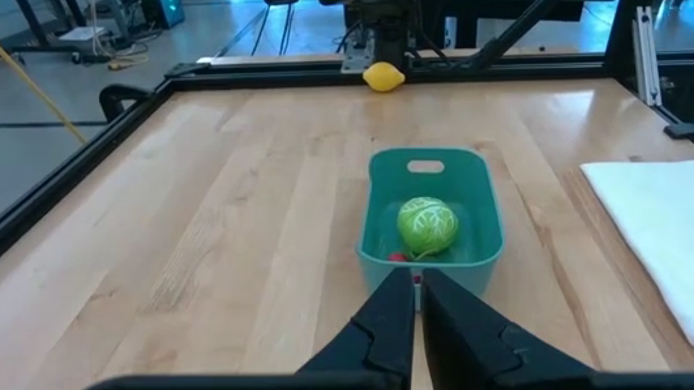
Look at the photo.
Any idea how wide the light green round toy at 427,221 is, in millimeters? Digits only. 44
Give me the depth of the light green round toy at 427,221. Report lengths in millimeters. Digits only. 326
